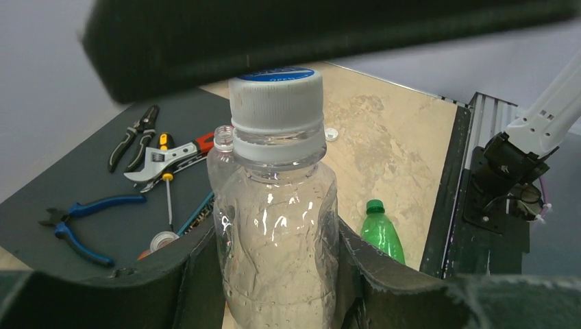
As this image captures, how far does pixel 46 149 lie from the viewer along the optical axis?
0.56 metres

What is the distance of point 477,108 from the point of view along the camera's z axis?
0.73 metres

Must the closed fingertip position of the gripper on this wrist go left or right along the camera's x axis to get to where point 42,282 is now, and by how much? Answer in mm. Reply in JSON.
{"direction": "left", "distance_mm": 23}

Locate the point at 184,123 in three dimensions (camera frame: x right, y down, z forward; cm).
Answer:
(-22.3, -8.5, 60.1)

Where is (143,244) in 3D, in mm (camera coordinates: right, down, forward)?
(-229, 119, 445)

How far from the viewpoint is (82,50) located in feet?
1.81

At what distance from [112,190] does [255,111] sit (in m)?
0.51

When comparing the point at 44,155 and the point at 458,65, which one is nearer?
the point at 44,155

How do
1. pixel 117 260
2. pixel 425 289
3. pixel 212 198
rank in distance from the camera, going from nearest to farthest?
pixel 425 289 → pixel 117 260 → pixel 212 198

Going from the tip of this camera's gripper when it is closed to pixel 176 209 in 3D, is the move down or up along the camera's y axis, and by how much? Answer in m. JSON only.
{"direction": "down", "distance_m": 0.047}

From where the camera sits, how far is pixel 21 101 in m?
0.50

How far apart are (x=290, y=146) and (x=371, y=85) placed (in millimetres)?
736

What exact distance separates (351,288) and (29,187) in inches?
24.62

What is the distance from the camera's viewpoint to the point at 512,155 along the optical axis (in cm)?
46.8

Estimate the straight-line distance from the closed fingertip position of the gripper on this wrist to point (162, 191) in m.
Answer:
0.41

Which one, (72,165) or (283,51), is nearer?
(283,51)

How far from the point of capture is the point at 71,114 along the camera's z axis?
57.9 cm

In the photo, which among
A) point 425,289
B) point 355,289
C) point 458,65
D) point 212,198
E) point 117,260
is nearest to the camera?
point 425,289

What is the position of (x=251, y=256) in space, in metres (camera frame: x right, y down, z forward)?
(-0.014, 0.029, 0.094)

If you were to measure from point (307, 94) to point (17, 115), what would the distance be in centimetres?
63.4

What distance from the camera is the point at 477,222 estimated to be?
52.5 cm

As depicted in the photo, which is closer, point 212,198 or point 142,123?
point 212,198

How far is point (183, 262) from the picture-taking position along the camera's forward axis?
0.08m

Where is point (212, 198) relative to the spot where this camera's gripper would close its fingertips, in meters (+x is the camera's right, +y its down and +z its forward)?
(-0.133, 0.031, 0.356)

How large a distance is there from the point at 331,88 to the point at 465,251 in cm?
47.0

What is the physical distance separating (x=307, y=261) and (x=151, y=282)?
1.89 inches

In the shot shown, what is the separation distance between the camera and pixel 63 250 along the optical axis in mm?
430
